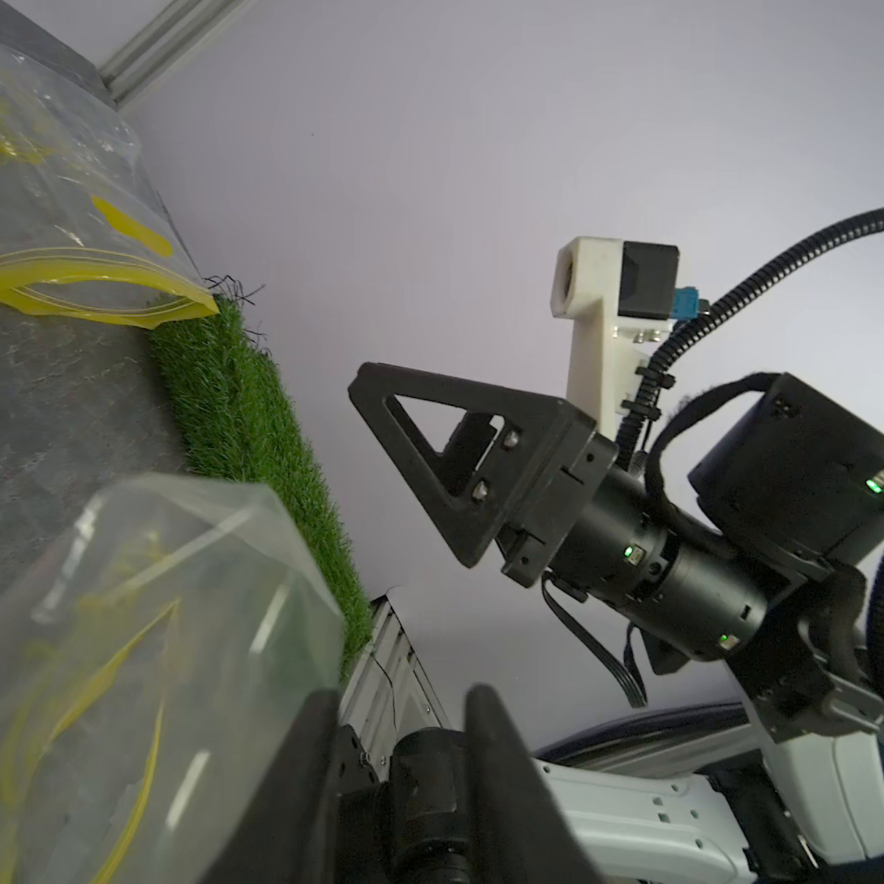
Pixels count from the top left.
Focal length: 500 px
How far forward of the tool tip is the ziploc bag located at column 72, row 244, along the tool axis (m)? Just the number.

0.300

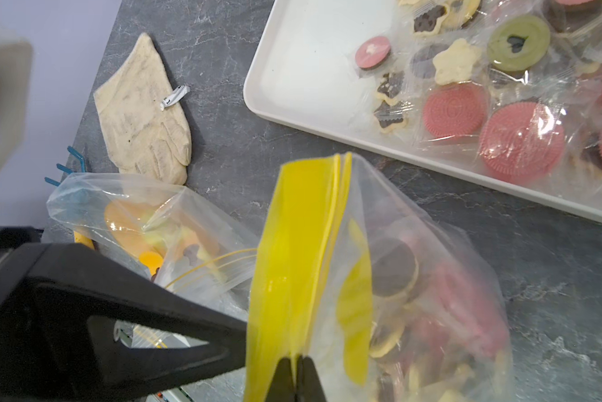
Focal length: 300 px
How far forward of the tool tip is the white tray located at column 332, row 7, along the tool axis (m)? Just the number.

0.290

